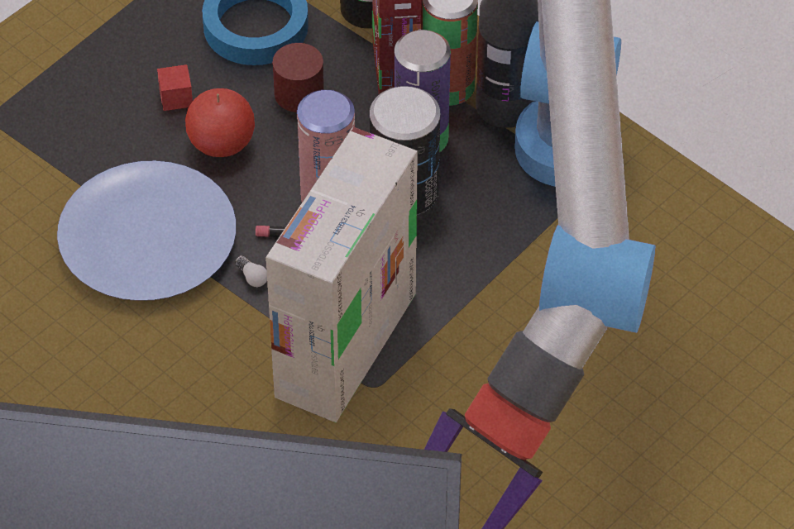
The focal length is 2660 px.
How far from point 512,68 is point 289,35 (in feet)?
0.818

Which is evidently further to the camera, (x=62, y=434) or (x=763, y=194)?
(x=763, y=194)

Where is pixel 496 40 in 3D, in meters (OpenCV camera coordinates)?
(0.095, -0.213, 2.528)

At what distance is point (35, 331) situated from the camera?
247.0 cm

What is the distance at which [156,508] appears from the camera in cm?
191.1

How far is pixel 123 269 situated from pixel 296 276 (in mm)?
304

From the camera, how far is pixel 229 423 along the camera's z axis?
94.72 inches

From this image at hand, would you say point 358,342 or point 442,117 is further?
point 442,117

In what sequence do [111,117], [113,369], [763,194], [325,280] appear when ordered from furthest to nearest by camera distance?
[763,194] > [111,117] > [113,369] > [325,280]

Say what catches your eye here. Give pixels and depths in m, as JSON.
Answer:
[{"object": "bulb", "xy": [252, 271], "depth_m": 2.487}, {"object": "cylinder", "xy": [296, 74], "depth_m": 2.602}]

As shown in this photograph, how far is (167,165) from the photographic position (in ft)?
8.439

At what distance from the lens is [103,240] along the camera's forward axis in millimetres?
2529

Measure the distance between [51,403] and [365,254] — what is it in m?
0.340

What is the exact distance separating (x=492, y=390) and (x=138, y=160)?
22.38 inches

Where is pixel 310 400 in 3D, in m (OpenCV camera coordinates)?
(-0.078, 0.123, 2.397)

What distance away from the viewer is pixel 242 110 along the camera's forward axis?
8.413ft

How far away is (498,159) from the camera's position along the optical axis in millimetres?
2598

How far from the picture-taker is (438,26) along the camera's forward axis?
2.547 m
